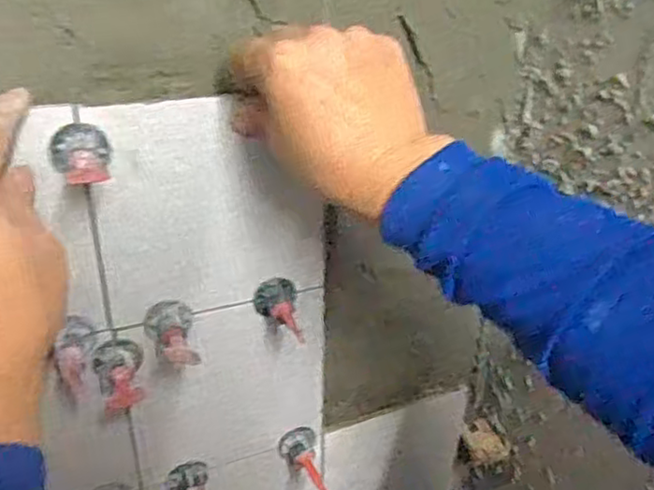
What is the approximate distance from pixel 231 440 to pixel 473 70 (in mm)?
352

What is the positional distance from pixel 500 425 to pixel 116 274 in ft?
1.322

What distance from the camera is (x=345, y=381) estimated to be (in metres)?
0.598

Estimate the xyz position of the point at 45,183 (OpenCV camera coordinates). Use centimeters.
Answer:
(-15.9, -3.5, 38.6)

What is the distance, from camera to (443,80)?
49.1 centimetres

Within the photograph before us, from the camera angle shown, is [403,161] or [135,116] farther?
[135,116]

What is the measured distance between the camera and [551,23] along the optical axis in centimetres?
48.3

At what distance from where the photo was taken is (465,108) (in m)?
0.516

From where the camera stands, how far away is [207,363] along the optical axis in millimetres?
489

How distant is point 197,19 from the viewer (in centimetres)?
39.4

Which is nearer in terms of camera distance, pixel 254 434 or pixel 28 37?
pixel 28 37

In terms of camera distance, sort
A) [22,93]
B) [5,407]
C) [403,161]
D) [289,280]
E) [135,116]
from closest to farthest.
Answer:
[5,407] < [403,161] < [22,93] < [135,116] < [289,280]

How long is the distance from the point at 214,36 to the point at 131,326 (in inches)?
7.74

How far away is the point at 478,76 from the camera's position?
1.674 feet

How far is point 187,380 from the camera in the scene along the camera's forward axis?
1.616ft

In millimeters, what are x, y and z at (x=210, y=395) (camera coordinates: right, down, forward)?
(-88, 114, 508)

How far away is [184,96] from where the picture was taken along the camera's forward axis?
1.340ft

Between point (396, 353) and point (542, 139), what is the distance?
9.19 inches

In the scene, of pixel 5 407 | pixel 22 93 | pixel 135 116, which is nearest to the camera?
pixel 5 407

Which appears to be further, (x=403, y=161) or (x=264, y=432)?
(x=264, y=432)

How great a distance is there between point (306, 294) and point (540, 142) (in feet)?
0.721

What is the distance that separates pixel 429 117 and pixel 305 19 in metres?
0.134

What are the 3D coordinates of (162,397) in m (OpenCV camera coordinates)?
(-0.120, 0.112, 0.493)
